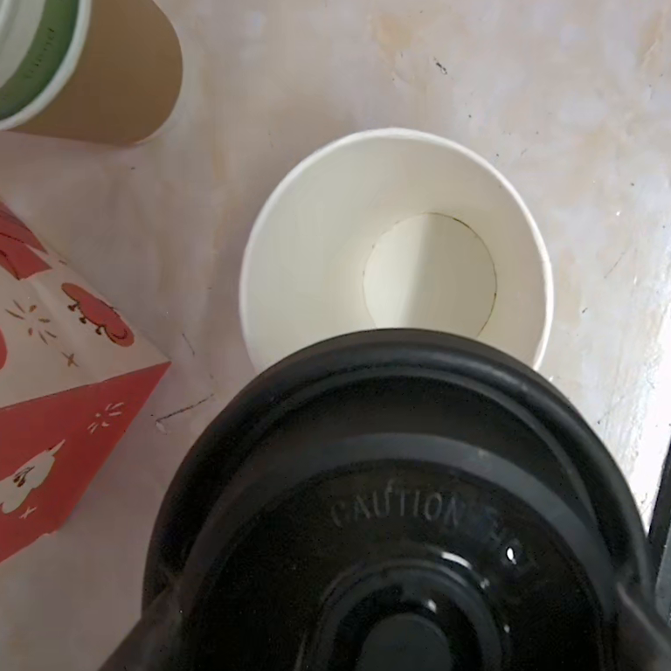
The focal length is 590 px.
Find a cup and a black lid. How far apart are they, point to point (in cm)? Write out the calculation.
Cup: pixel (393, 234), depth ≈ 27.2 cm
Black lid: pixel (399, 536), depth ≈ 8.4 cm
Difference across the image ≈ 5.7 cm
Depth difference = 27.2 - 8.4 = 18.8 cm
Total distance = √(difference across the image² + depth difference²) = √(5.7² + 18.8²) = 19.6 cm
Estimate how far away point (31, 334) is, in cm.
22.1
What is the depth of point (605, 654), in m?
0.085
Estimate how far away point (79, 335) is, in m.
0.248
